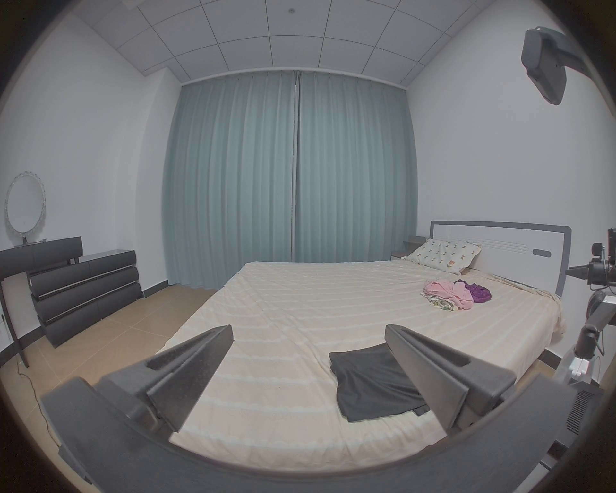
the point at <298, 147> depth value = 1.760m.
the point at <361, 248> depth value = 1.962m.
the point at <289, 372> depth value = 0.350m.
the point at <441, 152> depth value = 1.414m.
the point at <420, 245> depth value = 1.802m.
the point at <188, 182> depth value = 1.696m.
